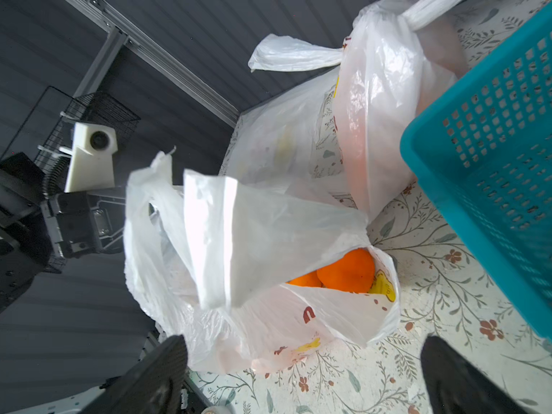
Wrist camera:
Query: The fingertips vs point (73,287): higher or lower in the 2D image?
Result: lower
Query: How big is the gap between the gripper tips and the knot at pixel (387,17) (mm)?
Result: 299 mm
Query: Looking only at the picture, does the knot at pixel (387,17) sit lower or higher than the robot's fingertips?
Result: higher
